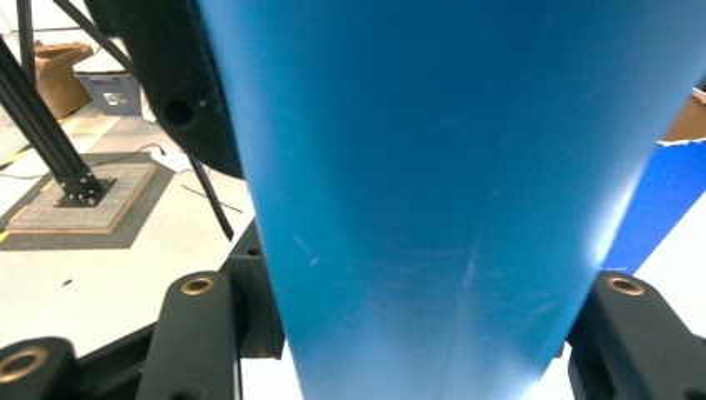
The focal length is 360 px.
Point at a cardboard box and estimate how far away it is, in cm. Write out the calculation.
Location: (60, 87)
Edge pixels: (64, 44), (64, 115)
Size in the image = 115 − 44 = 71 px
Real size ≈ 41.9 cm
Distance = focal length × real size ÷ size in the image = 360 × 41.9 ÷ 71 = 212.5 cm
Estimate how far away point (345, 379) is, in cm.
6.9
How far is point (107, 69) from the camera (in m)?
2.067
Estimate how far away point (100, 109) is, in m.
2.259
